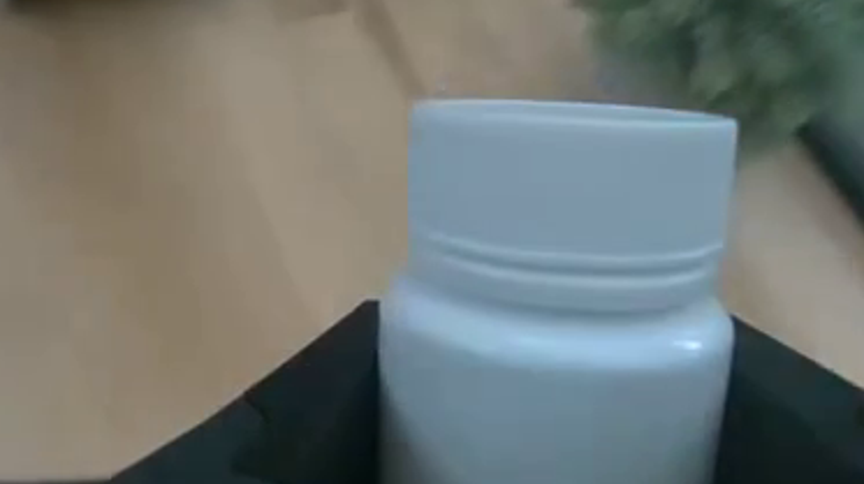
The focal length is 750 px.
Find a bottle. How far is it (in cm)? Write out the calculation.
Pixel: (554, 336)
Opposite edges: (381, 370), (726, 384)
Size in the image = sqrt((726 - 381)^2 + (384 - 370)^2) = 345 px
Actual size: about 3.8 cm
Depth = focal length * actual size / size in the image = 750 * 3.8 / 345 = 8.3 cm
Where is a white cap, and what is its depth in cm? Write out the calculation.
Pixel: (570, 193)
Opposite edges: (409, 196), (726, 213)
Size in the image = sqrt((726 - 409)^2 + (213 - 196)^2) = 317 px
Actual size: about 3.5 cm
Depth = focal length * actual size / size in the image = 750 * 3.5 / 317 = 8.3 cm
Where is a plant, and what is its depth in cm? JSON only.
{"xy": [730, 19], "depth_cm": 33.2}
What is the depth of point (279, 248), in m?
0.336
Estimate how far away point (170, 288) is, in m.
0.313
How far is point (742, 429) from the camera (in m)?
0.077
